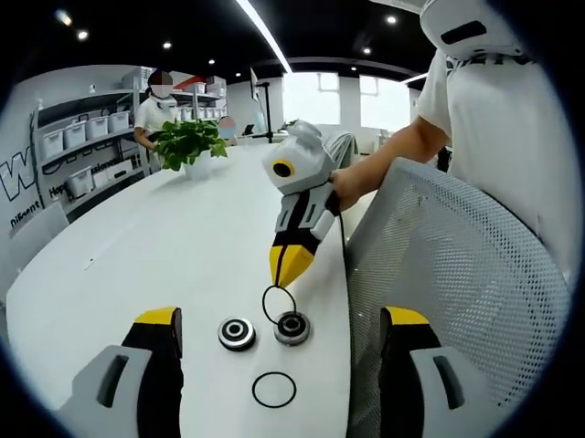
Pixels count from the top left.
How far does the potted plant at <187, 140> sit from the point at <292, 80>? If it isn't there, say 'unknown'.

209.1 in.

